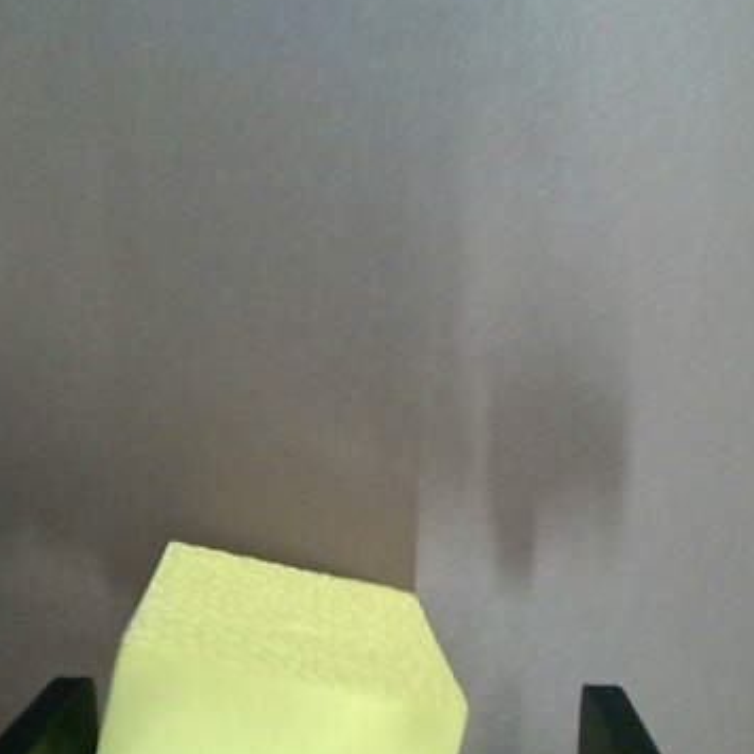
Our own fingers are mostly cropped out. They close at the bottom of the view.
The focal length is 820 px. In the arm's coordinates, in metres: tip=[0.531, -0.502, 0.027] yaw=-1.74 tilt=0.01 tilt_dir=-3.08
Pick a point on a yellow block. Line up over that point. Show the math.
Yellow block: pixel (280, 746)
Where the gripper would land: (340, 725)
Gap right in the image ≈ -0.006 m
Gap up in the image ≈ 0.014 m, ignoring height (the point only appears below the landing spot because of the viewpoint)
Image right, in the arm's axes = (cos(yaw), sin(yaw)) = (cos(-1.74), sin(-1.74)) = (-0.168, -0.986)
Image up, in the arm's axes = (-sin(yaw), cos(yaw)) = (0.986, -0.168)
Move = gap right × image right + gap up × image up = -0.006 × (-0.168, -0.986) + 0.014 × (0.986, -0.168) = (0.015, 0.004) m
New position = tip + move = (0.531, -0.502) + (0.015, 0.004) = (0.546, -0.498) m
Length of the move = √(0.015² + 0.004²) = 0.016 m
Already lined up (within 0.02 m)? 0.016 < 0.02, so yes
